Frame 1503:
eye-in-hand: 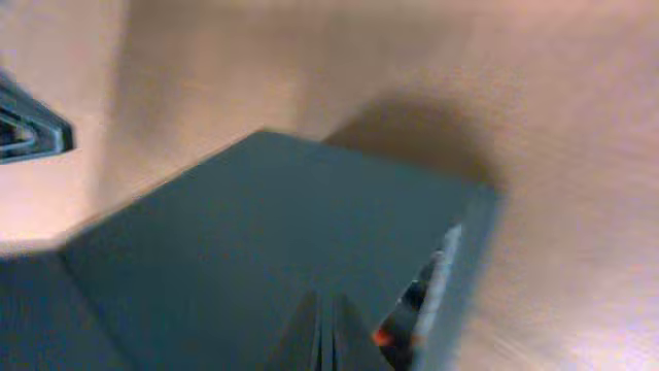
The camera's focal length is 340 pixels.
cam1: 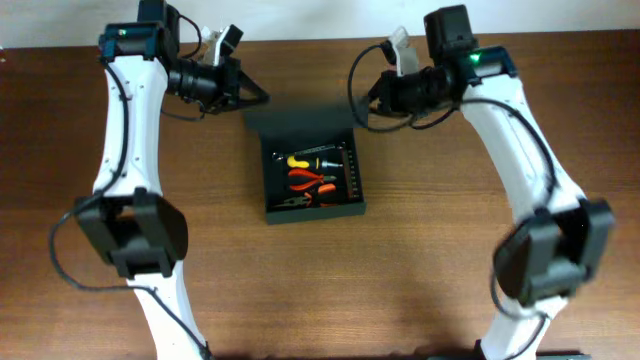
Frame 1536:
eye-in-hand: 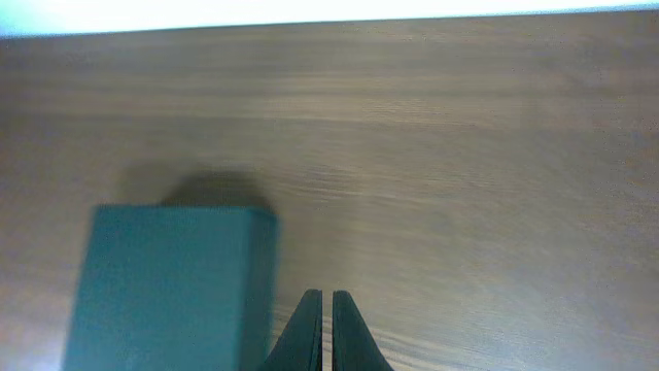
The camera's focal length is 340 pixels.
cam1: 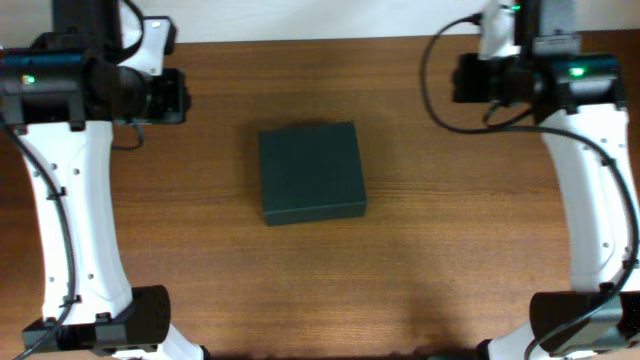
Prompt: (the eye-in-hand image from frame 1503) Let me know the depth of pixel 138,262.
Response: The camera is 0.185 m from pixel 138,262.

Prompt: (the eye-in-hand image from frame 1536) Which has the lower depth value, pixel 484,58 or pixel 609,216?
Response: Pixel 609,216 is nearer the lens.

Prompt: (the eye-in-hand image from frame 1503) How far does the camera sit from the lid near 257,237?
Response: About 0.192 m from the camera.

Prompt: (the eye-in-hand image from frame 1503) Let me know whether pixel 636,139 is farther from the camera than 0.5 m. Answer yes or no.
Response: No

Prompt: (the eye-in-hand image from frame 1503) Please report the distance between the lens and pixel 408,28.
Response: The camera is 0.321 m from pixel 408,28.

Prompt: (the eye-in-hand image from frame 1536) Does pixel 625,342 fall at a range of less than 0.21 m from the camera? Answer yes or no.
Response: No

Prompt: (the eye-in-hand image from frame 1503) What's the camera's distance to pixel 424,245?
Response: It's 0.172 m away.

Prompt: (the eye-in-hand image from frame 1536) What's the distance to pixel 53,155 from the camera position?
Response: 0.535 m or so.

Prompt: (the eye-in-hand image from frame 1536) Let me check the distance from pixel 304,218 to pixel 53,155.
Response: Close to 0.442 m.

